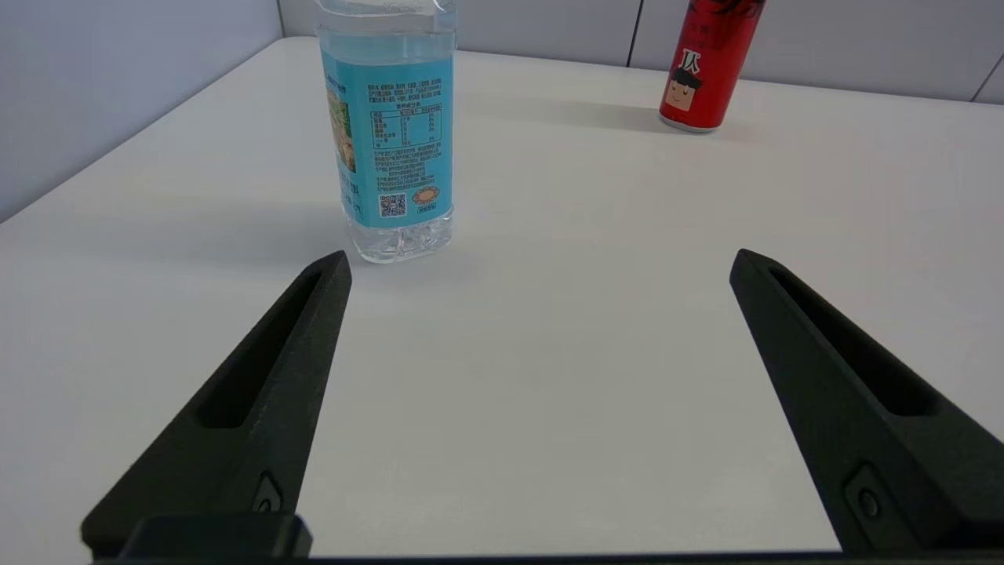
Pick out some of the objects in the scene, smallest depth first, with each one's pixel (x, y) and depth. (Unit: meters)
- clear plastic bottle: [387, 63]; 0.216 m
- red can: [716, 36]; 0.401 m

